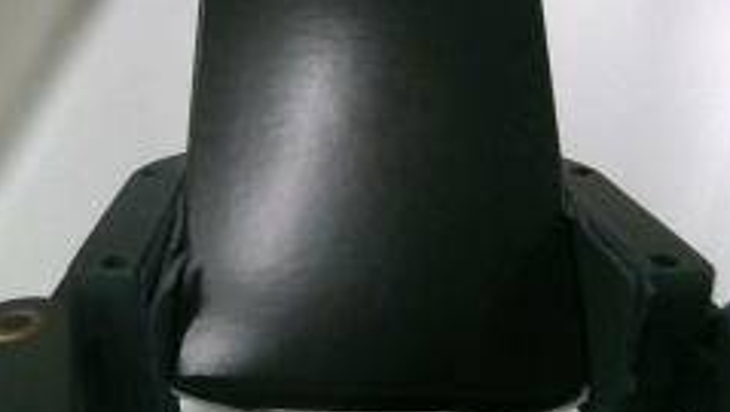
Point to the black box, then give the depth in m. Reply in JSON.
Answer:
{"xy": [377, 102], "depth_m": 0.088}

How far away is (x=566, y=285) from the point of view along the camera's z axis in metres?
0.085

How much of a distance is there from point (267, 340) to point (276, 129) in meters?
0.027

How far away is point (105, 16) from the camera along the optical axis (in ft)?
0.524

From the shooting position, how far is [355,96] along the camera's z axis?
0.088m

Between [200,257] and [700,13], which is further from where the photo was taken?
[700,13]

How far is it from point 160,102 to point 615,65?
0.111 m

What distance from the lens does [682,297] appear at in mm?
73

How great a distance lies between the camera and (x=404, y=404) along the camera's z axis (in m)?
0.078

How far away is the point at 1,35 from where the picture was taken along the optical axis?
139 mm

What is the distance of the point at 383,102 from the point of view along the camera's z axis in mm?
88

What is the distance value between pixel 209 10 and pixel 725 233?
13.1 cm

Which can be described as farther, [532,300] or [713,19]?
[713,19]

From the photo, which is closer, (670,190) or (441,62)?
(441,62)

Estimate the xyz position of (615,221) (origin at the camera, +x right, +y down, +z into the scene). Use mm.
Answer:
(30, 2, 84)

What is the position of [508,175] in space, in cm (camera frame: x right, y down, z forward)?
(1.8, -0.4, 8.8)

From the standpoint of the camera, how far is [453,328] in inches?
3.16
